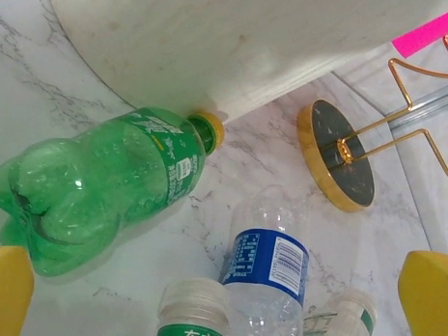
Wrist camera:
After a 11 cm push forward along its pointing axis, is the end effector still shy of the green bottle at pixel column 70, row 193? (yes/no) No.
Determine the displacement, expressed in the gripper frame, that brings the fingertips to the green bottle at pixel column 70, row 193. The gripper should go 6.3 cm left, 2.4 cm down and 6.3 cm forward.
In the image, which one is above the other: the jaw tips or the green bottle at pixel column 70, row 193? The green bottle at pixel column 70, row 193 appears above the jaw tips in the image.
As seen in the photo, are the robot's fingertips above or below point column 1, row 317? In the photo, the robot's fingertips are above point column 1, row 317.
